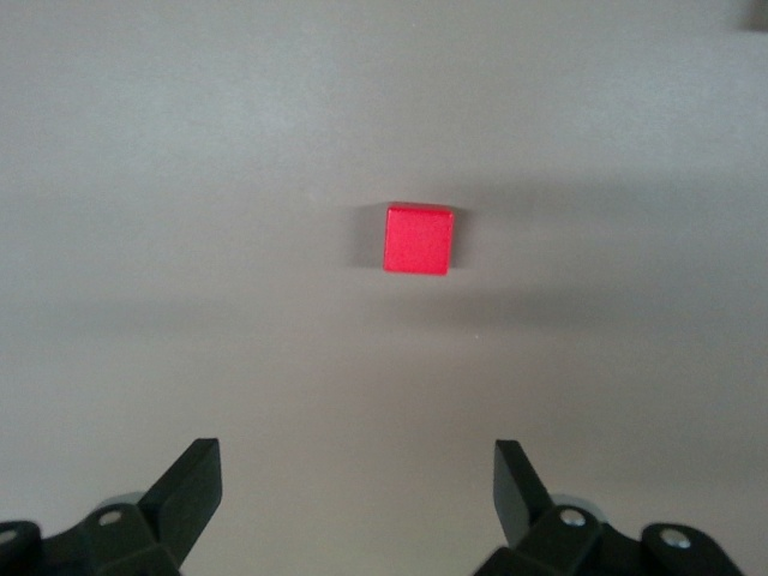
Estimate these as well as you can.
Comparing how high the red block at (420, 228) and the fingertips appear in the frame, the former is higher.
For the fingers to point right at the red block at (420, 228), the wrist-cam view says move up.
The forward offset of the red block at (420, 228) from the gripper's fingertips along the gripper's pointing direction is 19.7 cm.
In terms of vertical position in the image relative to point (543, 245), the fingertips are further down.
